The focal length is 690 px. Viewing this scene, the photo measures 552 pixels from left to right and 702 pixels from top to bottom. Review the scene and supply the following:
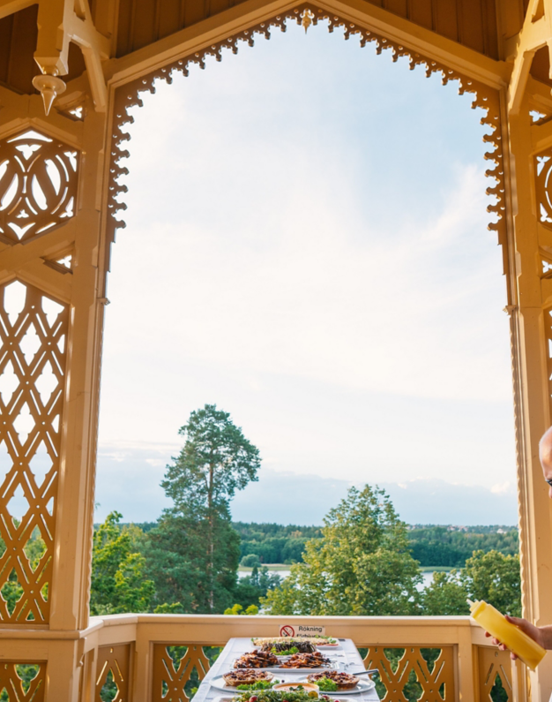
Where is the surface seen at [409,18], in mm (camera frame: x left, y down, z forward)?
(-873, -2160, 4578)

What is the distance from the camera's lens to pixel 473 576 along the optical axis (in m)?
12.9

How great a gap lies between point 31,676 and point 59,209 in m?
3.64

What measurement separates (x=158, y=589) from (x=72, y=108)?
458 inches

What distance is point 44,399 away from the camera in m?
4.13

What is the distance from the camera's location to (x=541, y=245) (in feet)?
13.8

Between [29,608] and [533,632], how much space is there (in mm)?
2946

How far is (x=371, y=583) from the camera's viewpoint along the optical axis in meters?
13.4

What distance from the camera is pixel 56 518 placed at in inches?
156

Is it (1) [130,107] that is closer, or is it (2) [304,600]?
(1) [130,107]

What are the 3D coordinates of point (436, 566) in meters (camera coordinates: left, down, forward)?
(-3.24, 4.33, 13.60)

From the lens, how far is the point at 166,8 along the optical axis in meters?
4.65

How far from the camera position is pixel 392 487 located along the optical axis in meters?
15.0

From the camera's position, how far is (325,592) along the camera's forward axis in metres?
13.5

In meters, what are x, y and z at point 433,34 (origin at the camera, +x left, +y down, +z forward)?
(-1.00, -2.00, 4.46)

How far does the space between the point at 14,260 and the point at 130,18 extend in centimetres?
177

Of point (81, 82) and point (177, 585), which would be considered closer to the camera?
point (81, 82)

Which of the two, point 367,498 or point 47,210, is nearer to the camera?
point 47,210

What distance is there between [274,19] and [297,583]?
37.9 ft

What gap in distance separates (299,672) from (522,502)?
71.3 inches

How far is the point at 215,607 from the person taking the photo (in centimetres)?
1408
